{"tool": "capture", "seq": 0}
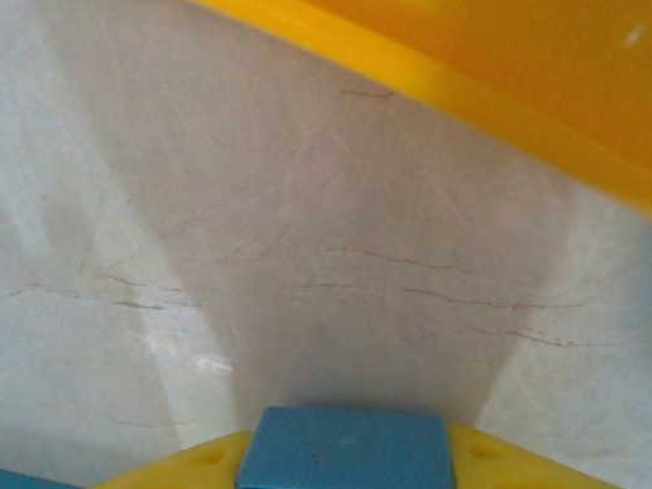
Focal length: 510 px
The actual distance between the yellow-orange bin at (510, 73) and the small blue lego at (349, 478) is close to 64 mm.
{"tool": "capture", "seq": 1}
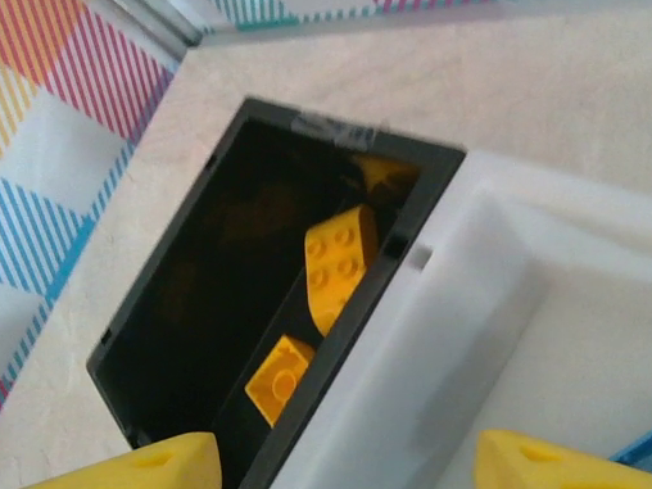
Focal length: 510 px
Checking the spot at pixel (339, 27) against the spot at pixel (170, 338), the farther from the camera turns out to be the spot at pixel (339, 27).
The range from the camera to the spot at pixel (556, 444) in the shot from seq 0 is 88 mm.
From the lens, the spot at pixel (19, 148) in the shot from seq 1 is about 454 mm away.
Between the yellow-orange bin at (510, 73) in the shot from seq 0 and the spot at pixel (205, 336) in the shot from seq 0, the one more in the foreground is the yellow-orange bin at (510, 73) in the shot from seq 0.
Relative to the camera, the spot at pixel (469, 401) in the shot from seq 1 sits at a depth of 175 mm.
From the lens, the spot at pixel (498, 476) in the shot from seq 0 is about 69 mm away.
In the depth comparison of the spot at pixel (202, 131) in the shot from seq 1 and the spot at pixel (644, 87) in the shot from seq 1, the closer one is the spot at pixel (644, 87) in the shot from seq 1.
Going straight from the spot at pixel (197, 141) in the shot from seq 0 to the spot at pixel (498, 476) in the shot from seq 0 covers 70 mm.
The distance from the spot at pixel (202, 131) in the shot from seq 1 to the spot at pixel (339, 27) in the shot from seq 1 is 131 mm.
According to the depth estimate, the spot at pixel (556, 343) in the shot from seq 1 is 178 mm from the camera.
